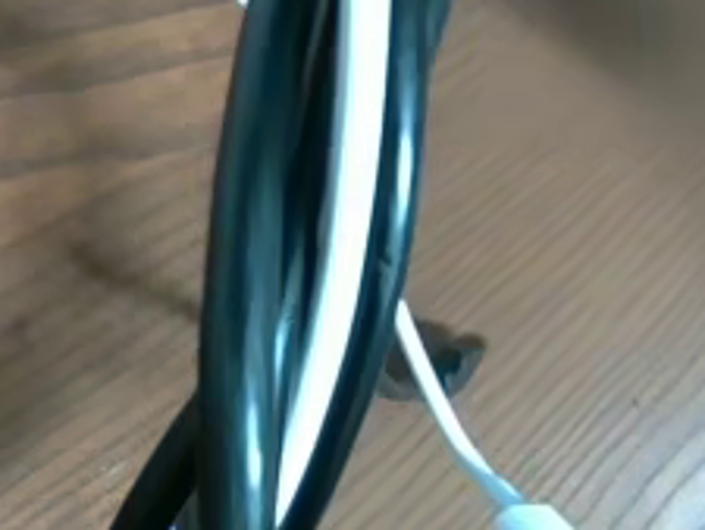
Question: Let me know the depth of the spot at (371, 64). Tell me briefly.
Answer: 8.0 centimeters.

Question: What is the distance between the camera and the spot at (142, 10)? Tell me briefly.
Answer: Estimated at 25.6 centimeters.

Question: dist the spot at (89, 183) to the spot at (621, 512)? Tell me briefly.
Answer: Best guess: 18.1 centimeters.

Question: How far back from the lens is the spot at (83, 434)? Tell me briefly.
Answer: Approximately 20.4 centimeters.

Question: Of the spot at (621, 512) and the spot at (89, 183), is the latter farther from the camera?
Answer: no

Question: Could you estimate how far the spot at (612, 424) is from the camera? Tell me briefly.
Answer: Roughly 31.6 centimeters from the viewpoint.

Question: For the log: distance between the spot at (612, 424) and the spot at (371, 64)? Tell me briefly.
Answer: approx 25.5 centimeters

Question: how far away is the spot at (76, 123) from the camera in this shot
Answer in a sentence.
Answer: It's roughly 23.1 centimeters from the lens.

